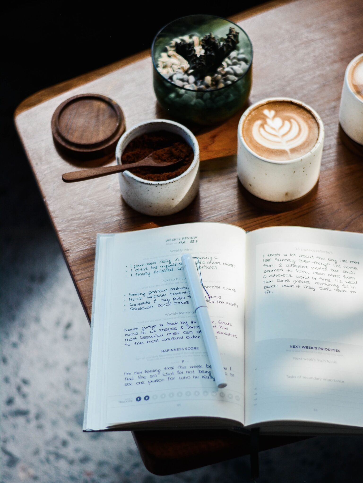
Confirm or deny: the ceramic cup of coffee at [279, 149] is wider than 47 mm.
(A) Yes
(B) No
Answer: (A) Yes
What size is the white pen at [204, 319] along its longest edge?
(A) 128 mm
(B) 255 mm
(C) 91 mm
(D) 181 mm
Answer: (A) 128 mm
Ignore everything else; how wide is the white pen at [204, 319] in millimeters?
Answer: 11 mm
Find the real distance, not the image one, between the journal page at [165, 325] and the ceramic bowl of cocoa powder at [158, 180].
(A) 80 mm
(B) 153 mm
Answer: (B) 153 mm
I need the width of the ceramic bowl of cocoa powder at [158, 180].
(A) 165 mm
(B) 83 mm
Answer: (B) 83 mm
how long the wooden spoon at [115, 169] is?
(A) 124 mm
(B) 270 mm
Answer: (A) 124 mm
